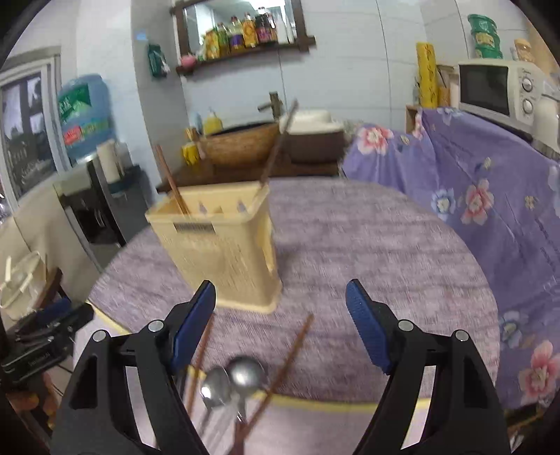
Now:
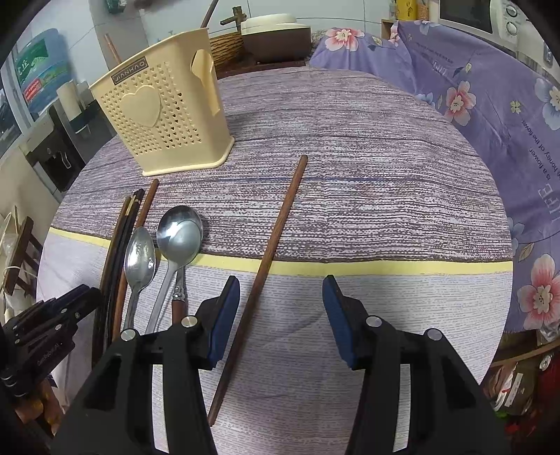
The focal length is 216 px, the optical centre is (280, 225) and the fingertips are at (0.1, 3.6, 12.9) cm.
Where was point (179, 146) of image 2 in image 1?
[235, 290]
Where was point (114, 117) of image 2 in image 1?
[173, 253]
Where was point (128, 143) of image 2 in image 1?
[184, 274]
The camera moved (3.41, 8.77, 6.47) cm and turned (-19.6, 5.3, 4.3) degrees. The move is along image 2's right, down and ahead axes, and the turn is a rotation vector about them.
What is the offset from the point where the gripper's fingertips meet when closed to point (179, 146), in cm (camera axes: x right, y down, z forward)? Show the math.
Same point in image 1: (235, 290)
Lens distortion: too large to triangulate
Depth by eye ~ 21.2 cm
Right of the camera ~ -11.5 cm
Down from the camera ~ -8.9 cm
Offset = (right, down, depth) - fingertips = (-11.5, -8.9, 21.2) - (0.1, 3.6, 12.9) = (-11.6, -12.5, 8.3) cm
Between the fingers? no
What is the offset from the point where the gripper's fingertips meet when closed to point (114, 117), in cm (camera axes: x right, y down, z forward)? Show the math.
Same point in image 1: (173, 253)
Lens distortion: too large to triangulate
Depth by eye ~ 17.0 cm
Right of the camera ~ -19.2 cm
Down from the camera ~ -12.5 cm
Offset = (right, down, depth) - fingertips = (-19.2, -12.5, 17.0) - (0.1, 3.6, 12.9) = (-19.3, -16.1, 4.1) cm
Between the fingers? no
